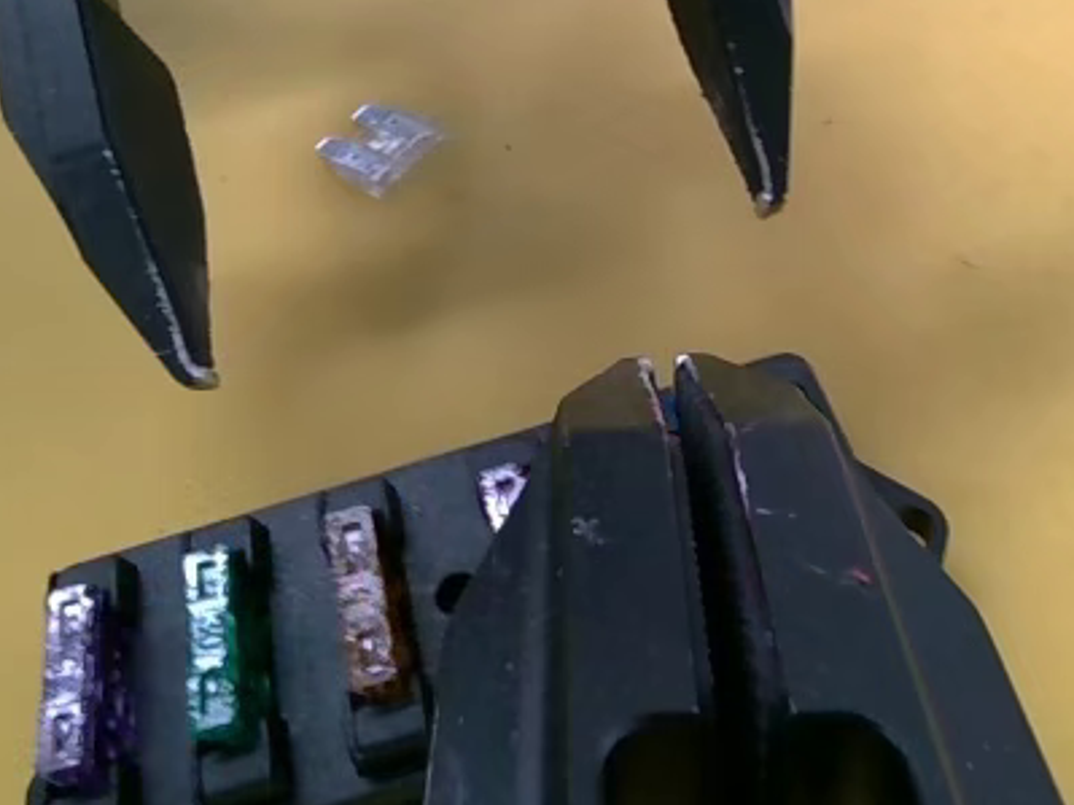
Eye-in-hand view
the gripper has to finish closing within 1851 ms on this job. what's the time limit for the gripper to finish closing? 1851 ms
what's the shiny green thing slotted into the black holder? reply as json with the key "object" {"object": "fuse"}
Exceeds 3 centimetres in width: the pale grey fuse at x=378, y=146? No
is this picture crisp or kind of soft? a bit soft and blurry
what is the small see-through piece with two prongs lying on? it's lying on the plain yellow surface.
